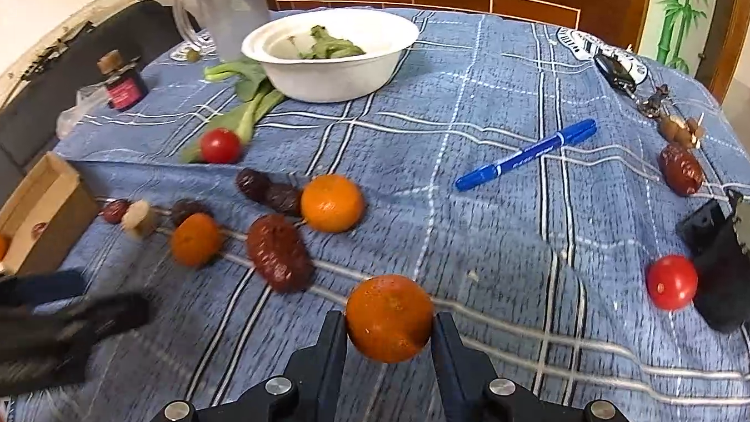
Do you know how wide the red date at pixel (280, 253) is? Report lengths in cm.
3 cm
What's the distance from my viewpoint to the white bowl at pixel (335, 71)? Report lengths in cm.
23 cm
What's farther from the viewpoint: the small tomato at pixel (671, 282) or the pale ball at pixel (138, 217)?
the pale ball
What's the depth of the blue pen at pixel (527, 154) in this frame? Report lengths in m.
0.21 m
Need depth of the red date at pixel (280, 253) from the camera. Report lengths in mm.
162 mm
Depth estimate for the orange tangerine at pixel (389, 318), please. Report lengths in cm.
11 cm
